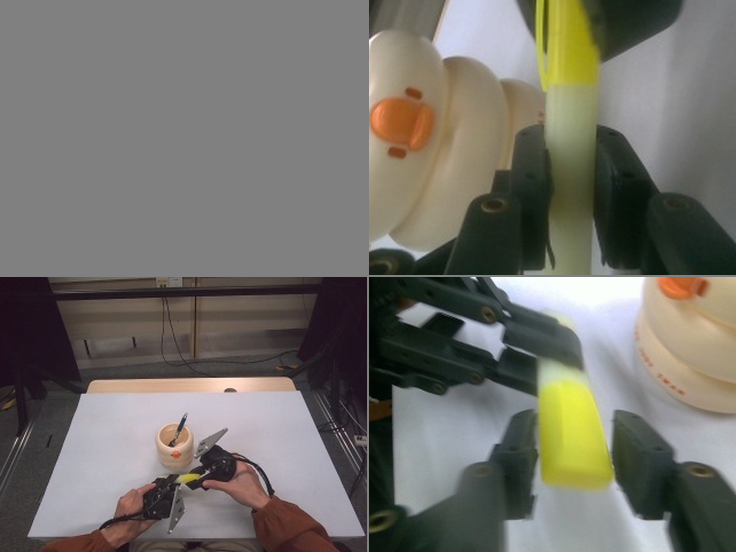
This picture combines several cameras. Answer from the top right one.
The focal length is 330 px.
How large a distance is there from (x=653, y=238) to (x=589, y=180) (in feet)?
0.089

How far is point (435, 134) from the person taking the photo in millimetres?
128

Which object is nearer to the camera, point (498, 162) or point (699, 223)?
point (699, 223)

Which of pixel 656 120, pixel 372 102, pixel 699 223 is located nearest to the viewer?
pixel 699 223

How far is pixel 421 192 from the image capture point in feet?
0.443

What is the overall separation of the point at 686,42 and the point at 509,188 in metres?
0.101

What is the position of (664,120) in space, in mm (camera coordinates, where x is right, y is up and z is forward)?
(45, 7, 137)

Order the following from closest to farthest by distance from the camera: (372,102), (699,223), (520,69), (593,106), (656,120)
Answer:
1. (699,223)
2. (593,106)
3. (372,102)
4. (656,120)
5. (520,69)

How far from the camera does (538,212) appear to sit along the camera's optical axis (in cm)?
7.5

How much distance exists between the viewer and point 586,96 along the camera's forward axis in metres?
0.086

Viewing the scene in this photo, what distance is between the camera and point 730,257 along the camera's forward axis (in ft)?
0.188

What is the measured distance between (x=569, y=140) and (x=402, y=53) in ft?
0.279

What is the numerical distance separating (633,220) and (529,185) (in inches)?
1.02

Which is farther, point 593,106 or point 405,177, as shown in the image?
point 405,177

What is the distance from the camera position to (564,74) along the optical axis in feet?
0.274

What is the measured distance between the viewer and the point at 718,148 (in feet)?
0.386

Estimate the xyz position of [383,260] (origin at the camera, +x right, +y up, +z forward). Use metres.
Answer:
(-0.031, -0.022, 0.059)

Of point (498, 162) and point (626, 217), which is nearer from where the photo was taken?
point (626, 217)

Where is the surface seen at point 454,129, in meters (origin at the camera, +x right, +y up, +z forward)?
(-0.041, 0.003, 0.136)

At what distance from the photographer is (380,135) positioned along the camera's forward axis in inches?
4.53

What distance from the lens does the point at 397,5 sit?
1.442 metres

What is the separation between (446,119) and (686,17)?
0.109 metres

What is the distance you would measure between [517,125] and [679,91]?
2.88 inches
